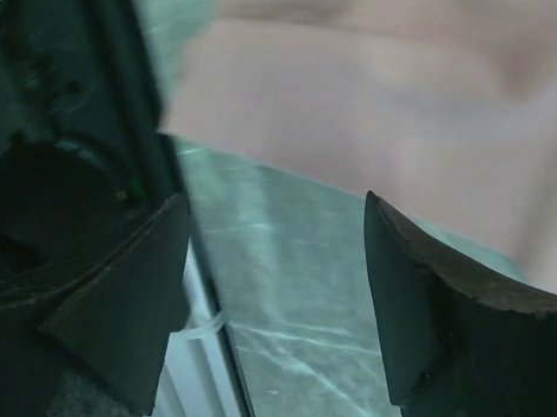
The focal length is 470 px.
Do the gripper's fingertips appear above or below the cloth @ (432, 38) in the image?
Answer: The gripper's fingertips appear below the cloth @ (432, 38) in the image.
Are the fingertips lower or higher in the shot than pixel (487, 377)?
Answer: In the shot, the fingertips appear higher than pixel (487, 377).
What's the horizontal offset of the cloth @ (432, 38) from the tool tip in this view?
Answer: 5.7 cm right or so.
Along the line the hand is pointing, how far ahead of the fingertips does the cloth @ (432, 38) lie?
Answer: Approx. 5.9 cm.
